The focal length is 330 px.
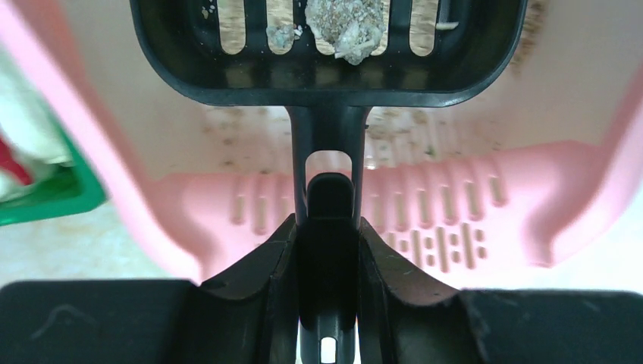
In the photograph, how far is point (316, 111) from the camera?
0.096 meters

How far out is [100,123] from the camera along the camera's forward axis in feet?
0.433

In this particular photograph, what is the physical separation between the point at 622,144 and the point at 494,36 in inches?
3.42

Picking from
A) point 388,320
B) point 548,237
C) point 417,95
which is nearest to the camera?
point 388,320

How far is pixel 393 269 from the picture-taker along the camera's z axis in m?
0.089

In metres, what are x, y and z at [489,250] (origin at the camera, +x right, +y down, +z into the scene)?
(0.084, 0.036, 0.169)

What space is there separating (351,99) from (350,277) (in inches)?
2.37

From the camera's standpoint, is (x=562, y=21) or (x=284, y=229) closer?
(x=284, y=229)

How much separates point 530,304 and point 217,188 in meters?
0.166

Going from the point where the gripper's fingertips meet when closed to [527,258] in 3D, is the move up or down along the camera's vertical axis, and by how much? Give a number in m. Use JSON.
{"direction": "down", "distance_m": 0.021}

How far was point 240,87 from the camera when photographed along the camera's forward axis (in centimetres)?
9.0

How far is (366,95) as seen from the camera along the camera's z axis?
91mm

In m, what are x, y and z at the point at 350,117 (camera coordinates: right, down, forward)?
(0.007, -0.019, 0.097)

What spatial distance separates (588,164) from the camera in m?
0.146

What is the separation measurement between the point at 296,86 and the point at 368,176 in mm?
96

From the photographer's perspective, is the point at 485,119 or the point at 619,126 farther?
the point at 485,119

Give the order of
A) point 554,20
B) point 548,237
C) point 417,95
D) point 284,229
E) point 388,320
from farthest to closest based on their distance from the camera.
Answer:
point 554,20, point 548,237, point 284,229, point 417,95, point 388,320

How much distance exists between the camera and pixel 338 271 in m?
0.112

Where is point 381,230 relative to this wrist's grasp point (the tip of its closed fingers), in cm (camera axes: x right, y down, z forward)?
(2.8, 0.6, 2.3)

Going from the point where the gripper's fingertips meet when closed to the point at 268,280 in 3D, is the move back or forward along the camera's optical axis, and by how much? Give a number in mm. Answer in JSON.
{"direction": "back", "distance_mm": 70}

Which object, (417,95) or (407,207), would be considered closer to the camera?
(417,95)

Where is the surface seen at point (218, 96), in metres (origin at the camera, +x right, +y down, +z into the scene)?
(-0.030, -0.023, 0.090)

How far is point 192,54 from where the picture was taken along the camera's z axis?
3.92 inches

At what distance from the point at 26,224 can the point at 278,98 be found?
12.76 inches

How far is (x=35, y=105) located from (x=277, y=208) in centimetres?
16.0

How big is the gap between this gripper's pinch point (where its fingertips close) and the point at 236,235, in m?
0.055

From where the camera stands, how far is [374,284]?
3.13 inches
